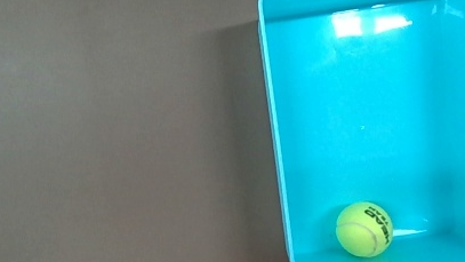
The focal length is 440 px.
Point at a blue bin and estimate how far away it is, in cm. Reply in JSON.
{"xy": [385, 61], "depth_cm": 53.9}
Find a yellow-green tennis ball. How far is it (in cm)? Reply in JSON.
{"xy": [365, 229], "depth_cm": 51.4}
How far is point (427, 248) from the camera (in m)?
0.54
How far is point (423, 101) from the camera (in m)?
0.55
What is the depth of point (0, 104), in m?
0.55
